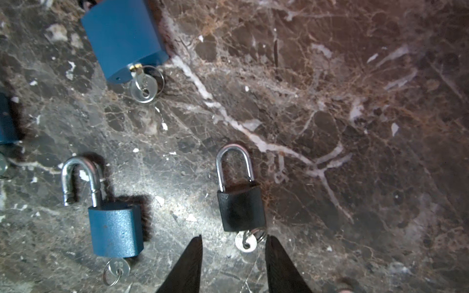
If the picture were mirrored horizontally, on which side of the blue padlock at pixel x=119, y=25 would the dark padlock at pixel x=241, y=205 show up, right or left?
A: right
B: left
B: left
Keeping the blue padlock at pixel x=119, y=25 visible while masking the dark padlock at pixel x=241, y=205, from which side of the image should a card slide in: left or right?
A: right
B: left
A: right
